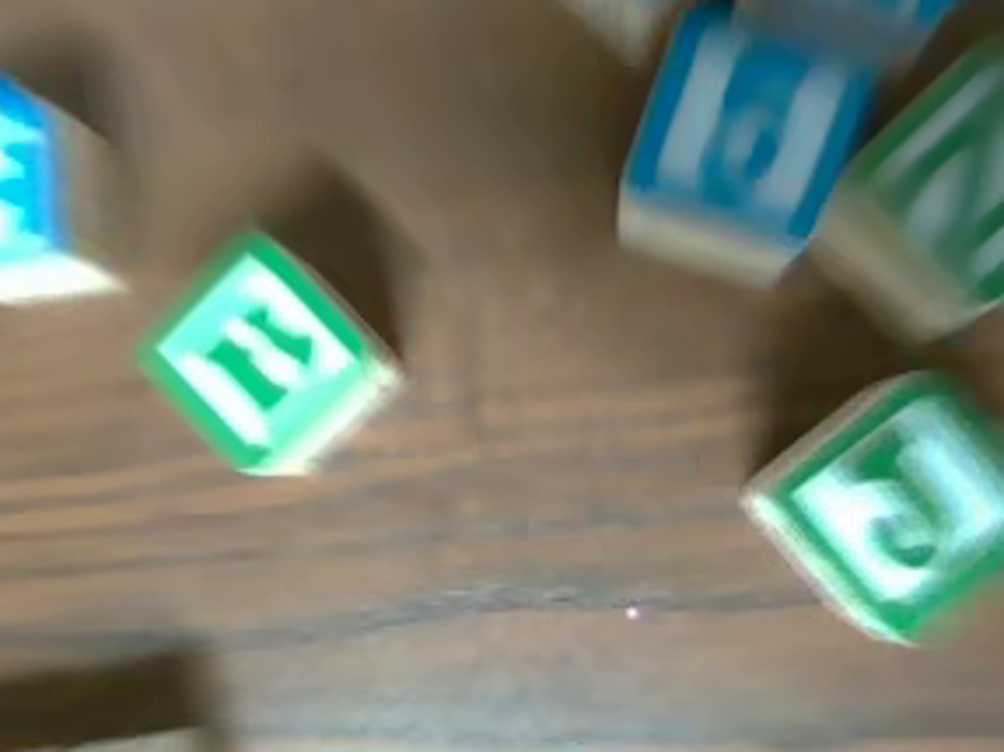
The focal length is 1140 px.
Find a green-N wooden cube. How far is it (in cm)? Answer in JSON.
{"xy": [984, 180], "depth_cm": 16.4}
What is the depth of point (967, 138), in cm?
16.5
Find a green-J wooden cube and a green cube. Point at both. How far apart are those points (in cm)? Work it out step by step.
Green-J wooden cube: at (900, 508), depth ≈ 16.7 cm
Green cube: at (264, 362), depth ≈ 18.8 cm
Offset in the image plane ≈ 9.8 cm
Depth offset = 18.8 - 16.7 = 2.1 cm
Total distance = √(offset in the image plane² + depth offset²) = √(9.8² + 2.1²) = 10.0 cm
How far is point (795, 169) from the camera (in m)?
0.169
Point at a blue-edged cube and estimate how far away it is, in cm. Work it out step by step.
Location: (753, 117)
Opposite edges: (643, 115), (830, 185)
Size in the image = √((830 - 643)² + (185 - 115)²) = 200 px
Real size ≈ 3.0 cm
Depth = focal length · real size / size in the image = 1140 · 3.0 / 200 = 17.1 cm
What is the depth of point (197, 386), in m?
0.191
